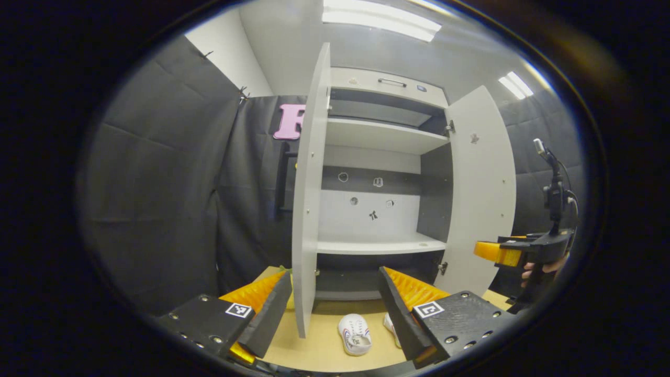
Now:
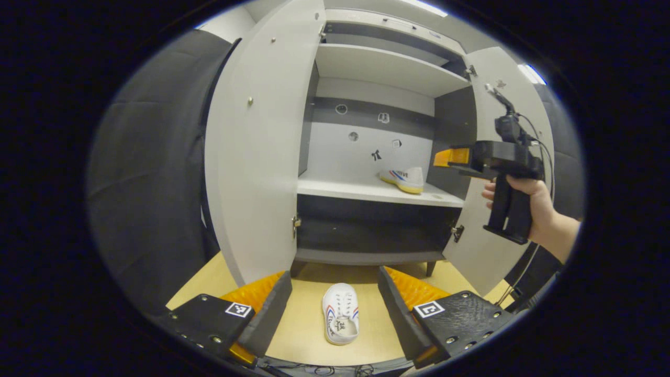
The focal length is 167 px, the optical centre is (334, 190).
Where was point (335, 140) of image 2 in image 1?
[339, 205]
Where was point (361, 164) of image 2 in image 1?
[362, 224]
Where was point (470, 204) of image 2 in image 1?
[451, 246]
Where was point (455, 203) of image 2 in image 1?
[439, 247]
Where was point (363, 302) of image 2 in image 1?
[372, 326]
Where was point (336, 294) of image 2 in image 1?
[349, 321]
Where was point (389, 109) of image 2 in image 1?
[382, 173]
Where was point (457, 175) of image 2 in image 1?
[442, 221]
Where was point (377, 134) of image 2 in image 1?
[373, 197]
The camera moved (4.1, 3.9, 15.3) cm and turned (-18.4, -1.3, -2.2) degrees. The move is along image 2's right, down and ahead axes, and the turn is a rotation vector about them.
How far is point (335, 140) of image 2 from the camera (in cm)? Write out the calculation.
Match in image 1: (339, 205)
Lens distortion: too large to triangulate
Depth by eye ≈ 60.9 cm
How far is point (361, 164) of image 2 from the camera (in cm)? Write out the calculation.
Match in image 1: (362, 224)
Lens distortion: small
Corrected for the turn = (362, 224) rotated by (18.4, 1.3, 2.2) degrees = (365, 171)
Disparity in y = 171 - 164 = 7 px, too small to triangulate
Depth by eye ≈ 63.7 cm
